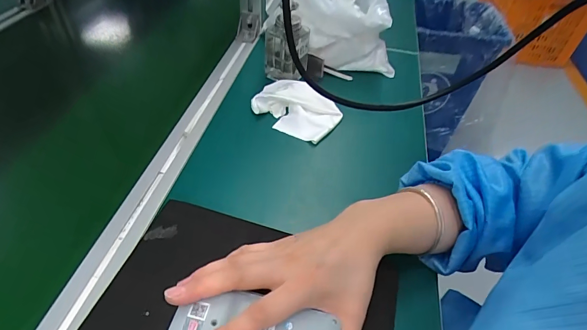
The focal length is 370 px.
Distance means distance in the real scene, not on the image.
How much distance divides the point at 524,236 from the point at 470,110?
3.250 ft

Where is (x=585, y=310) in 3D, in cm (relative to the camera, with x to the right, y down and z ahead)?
(15.9, 7.9, 20.1)

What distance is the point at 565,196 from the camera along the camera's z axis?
270 mm

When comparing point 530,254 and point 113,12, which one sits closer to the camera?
point 530,254

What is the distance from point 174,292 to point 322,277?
0.110 m

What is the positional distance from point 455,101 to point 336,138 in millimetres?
846

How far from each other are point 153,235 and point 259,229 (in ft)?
0.343

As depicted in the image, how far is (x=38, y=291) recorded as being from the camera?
62.8 cm

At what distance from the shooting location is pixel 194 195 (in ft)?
1.481

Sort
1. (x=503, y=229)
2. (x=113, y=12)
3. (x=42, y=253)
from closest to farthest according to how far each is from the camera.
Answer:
1. (x=503, y=229)
2. (x=42, y=253)
3. (x=113, y=12)

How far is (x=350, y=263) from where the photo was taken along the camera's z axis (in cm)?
30.1

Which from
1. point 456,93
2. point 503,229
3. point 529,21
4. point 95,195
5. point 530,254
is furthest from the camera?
point 529,21

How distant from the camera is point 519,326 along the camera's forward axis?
0.703 feet

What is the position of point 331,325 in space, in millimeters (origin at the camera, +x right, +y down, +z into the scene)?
(29, 123, 282)

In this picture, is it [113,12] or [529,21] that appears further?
[113,12]

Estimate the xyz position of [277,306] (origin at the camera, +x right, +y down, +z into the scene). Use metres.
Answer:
(-0.012, 0.103, 0.270)

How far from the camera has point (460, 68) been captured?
1.096 m

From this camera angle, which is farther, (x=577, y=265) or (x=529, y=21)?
(x=529, y=21)

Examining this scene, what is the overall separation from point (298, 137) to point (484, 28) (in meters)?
0.887

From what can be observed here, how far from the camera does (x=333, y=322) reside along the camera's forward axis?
0.932ft

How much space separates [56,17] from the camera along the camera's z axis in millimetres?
720

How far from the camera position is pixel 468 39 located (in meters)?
1.049

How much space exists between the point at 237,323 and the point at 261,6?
1.799ft
